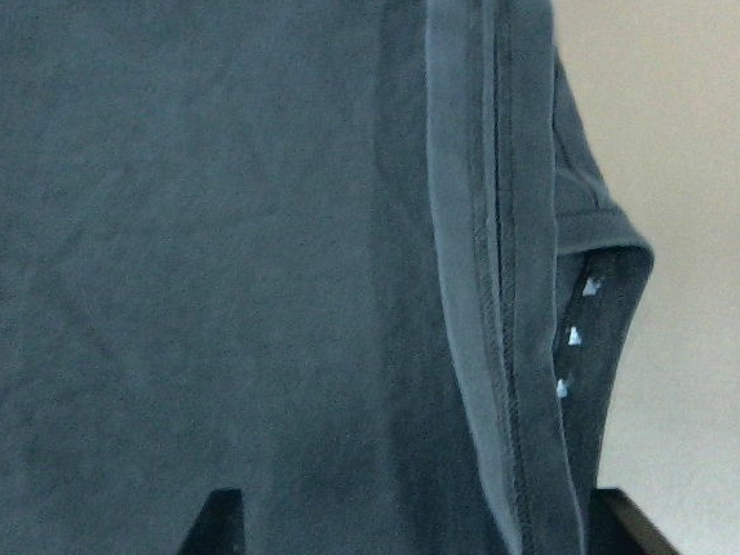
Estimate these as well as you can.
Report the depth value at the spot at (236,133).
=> ~23.5 centimeters
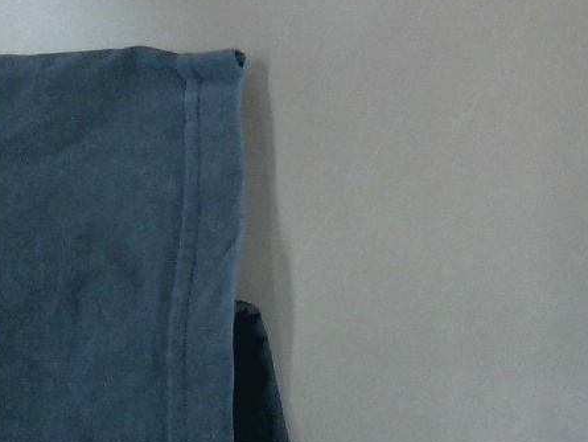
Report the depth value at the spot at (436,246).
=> ~23.9 centimeters
